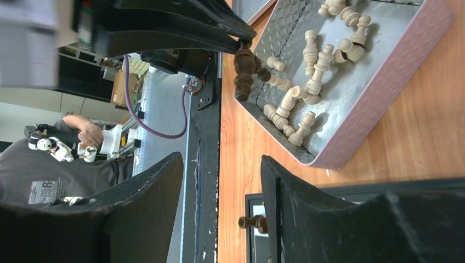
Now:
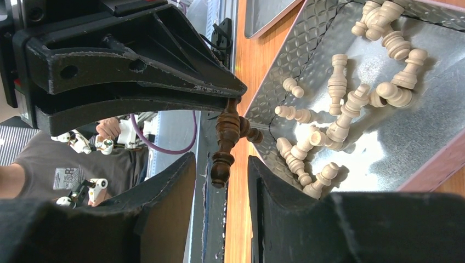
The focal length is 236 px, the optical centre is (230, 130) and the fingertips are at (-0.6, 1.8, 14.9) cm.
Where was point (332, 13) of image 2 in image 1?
[303, 3]
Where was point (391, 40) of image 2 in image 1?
[346, 13]
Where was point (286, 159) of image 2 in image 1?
[273, 119]
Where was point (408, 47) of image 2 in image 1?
[358, 16]
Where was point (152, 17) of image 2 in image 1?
out of view
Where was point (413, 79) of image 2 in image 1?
[363, 36]
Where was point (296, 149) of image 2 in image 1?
[281, 108]
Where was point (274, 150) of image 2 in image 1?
[262, 116]
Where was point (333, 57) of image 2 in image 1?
[306, 33]
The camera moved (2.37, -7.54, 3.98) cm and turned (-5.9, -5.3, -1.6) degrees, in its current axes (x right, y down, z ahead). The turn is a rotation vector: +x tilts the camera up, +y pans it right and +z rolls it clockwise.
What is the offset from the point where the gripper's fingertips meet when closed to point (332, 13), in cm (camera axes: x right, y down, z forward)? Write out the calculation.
Same point in image 1: (303, 3)
Lens distortion: small
Without the rotation = (303, 3) rotated by (5.9, 5.3, 1.6) degrees = (338, -33)
Disparity in y = -33 - 13 = -46 px
Pixels from centre = -33 - 130 = -163 px
Depth = (focal length · move down - pixels from centre · move ahead) / disparity = (236 · (-7.54) - (-163) · 3.98) / (-46) = (-1779.44 - (-648.74)) / (-46) = -1130.7 / (-46) = 24.6 cm
Right of the camera ≈ 10.8 cm
Down from the camera ≈ -12.3 cm
Offset = (right, down, depth) - fingertips = (10.8, -12.3, 24.6) - (-0.6, 1.8, 14.9) = (11.4, -14.1, 9.7) cm
Between the fingers? no
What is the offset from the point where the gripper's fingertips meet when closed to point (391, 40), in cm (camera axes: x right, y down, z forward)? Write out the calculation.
Same point in image 1: (346, 13)
Lens distortion: small
Without the rotation = (346, 13) rotated by (5.9, 5.3, 1.6) degrees = (387, -23)
Disparity in y = -23 - 40 = -63 px
Pixels from centre = -23 - 130 = -153 px
Depth = (focal length · move down - pixels from centre · move ahead) / disparity = (236 · (-7.54) - (-153) · 3.98) / (-63) = (-1779.44 - (-608.94)) / (-63) = -1170.5 / (-63) = 18.6 cm
Right of the camera ≈ 12.9 cm
Down from the camera ≈ -7.1 cm
Offset = (right, down, depth) - fingertips = (12.9, -7.1, 18.6) - (-0.6, 1.8, 14.9) = (13.5, -8.9, 3.7) cm
Between the fingers? no
